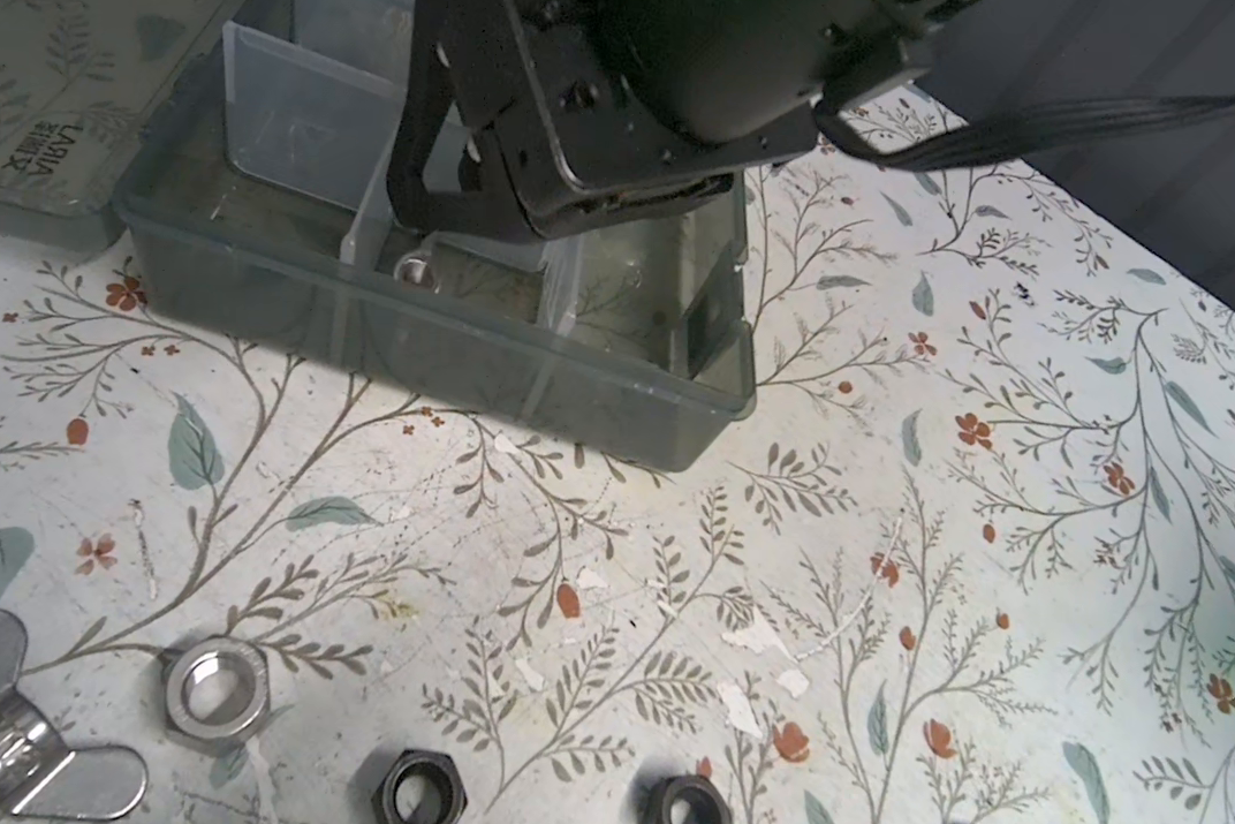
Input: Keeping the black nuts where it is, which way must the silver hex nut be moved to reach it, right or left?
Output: right
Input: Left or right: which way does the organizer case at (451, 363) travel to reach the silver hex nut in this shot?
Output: left
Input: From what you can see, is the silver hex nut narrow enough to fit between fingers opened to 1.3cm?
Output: No.
